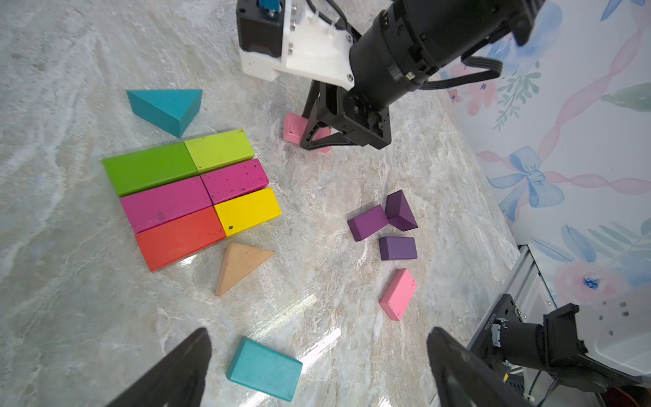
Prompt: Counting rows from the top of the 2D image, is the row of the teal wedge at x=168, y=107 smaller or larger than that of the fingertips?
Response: smaller

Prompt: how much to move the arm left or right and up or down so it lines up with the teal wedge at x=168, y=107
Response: 13.1 centimeters to the left and 7.1 centimeters up

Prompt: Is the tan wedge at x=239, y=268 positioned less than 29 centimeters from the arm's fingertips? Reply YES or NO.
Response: YES

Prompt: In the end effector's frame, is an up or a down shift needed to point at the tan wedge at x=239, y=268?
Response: down

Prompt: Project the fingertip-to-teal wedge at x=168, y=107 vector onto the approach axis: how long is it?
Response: 15.0 centimeters

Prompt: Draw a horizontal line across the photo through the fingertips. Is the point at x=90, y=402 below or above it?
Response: below

